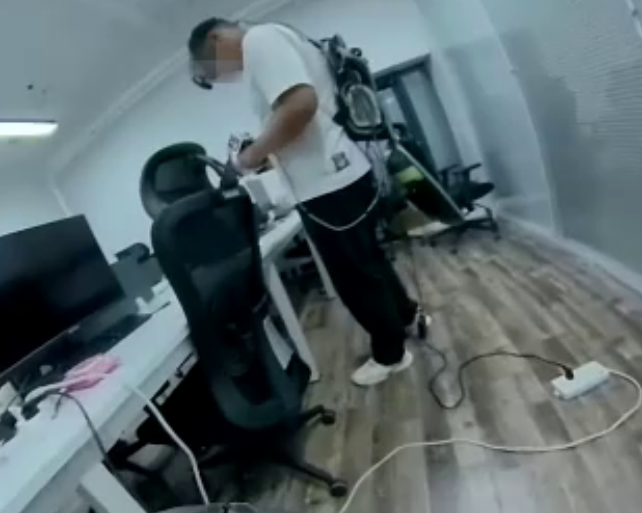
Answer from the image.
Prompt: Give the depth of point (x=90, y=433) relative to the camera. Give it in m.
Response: Point (x=90, y=433) sits about 0.335 m away.

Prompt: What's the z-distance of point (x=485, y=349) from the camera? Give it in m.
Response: About 1.394 m.

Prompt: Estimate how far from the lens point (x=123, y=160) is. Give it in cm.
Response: 345.7 cm, roughly.

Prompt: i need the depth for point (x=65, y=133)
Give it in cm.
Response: That's 331.6 cm.

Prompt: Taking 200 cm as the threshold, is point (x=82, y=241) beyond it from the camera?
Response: No

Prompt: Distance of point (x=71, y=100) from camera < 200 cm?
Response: No

